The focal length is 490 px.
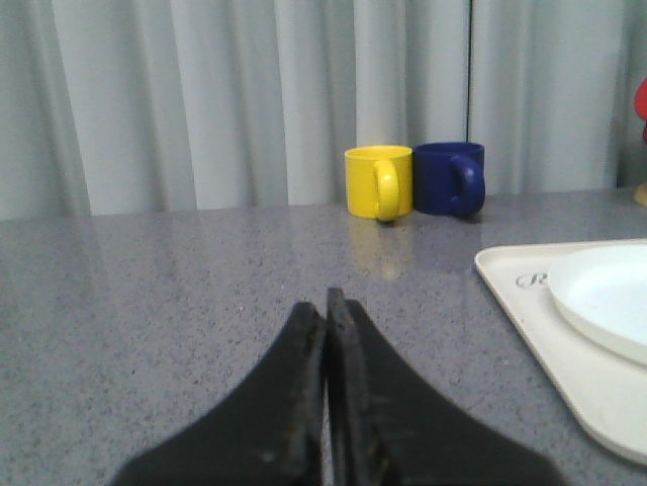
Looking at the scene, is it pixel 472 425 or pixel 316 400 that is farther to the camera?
pixel 316 400

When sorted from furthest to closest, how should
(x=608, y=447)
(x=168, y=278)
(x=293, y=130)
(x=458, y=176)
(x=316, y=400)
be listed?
(x=293, y=130), (x=458, y=176), (x=168, y=278), (x=608, y=447), (x=316, y=400)

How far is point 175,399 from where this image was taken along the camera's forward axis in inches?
12.17

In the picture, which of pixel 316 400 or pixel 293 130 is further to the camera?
pixel 293 130

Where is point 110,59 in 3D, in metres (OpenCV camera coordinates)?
(-0.288, -0.217, 0.674)

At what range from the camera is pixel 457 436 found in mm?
64

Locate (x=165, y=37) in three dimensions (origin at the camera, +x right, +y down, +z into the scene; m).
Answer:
(-0.215, -0.246, 0.673)

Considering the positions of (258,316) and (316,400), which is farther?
(258,316)

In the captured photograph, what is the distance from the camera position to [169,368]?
0.34 m

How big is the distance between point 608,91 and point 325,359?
0.67 m

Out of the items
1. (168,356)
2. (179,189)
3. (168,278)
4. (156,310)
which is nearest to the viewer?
(168,356)

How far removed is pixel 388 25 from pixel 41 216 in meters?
0.57

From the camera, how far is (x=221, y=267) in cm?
51.0

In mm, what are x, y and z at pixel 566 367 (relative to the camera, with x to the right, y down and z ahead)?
(150, 91, 310)

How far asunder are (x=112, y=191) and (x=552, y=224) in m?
0.59

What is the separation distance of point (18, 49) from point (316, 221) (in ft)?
1.55

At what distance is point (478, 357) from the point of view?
1.070 feet

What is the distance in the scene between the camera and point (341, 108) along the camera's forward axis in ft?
2.28

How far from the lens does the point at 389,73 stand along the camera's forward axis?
0.66 meters

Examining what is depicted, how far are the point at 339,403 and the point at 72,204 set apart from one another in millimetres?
775

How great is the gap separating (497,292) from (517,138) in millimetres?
357

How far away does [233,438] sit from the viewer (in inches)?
2.50

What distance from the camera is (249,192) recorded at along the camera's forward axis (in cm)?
74.2
